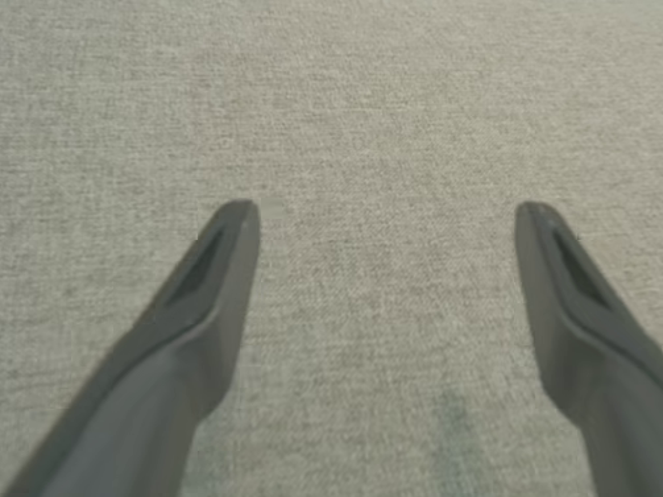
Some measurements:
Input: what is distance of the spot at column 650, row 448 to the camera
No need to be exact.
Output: 67 millimeters.
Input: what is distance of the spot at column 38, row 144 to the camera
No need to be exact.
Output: 167 millimeters.
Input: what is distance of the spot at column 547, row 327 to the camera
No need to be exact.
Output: 86 millimeters.
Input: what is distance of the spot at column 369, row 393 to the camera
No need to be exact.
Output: 131 millimeters.
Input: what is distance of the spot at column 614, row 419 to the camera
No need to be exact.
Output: 72 millimeters.
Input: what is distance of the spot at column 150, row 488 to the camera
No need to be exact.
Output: 72 millimeters.
